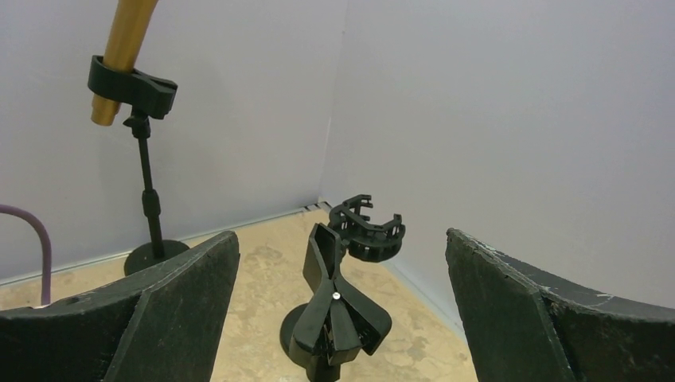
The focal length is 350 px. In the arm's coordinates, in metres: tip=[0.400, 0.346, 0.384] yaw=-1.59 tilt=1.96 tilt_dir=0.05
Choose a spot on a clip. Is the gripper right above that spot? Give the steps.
Clip: at (337, 318)
Where the gripper would land: (323, 340)
Error right in the image ≈ 0.006 m
Error up in the image ≈ 0.009 m
Image right, in the arm's axes = (cos(yaw), sin(yaw)) = (cos(-1.59), sin(-1.59)) = (-0.019, -1.000)
Image up, in the arm's axes = (-sin(yaw), cos(yaw)) = (1.000, -0.019)
Move = error right × image right + error up × image up = 0.006 × (-0.019, -1.000) + 0.009 × (1.000, -0.019) = (0.009, -0.006) m
Goal = tip + move = (0.400, 0.346) + (0.009, -0.006) = (0.409, 0.340) m
Length of the move = √(0.009² + (-0.006)²) = 0.011 m
Lined up (within 0.02 m)? 0.011 < 0.02, so yes
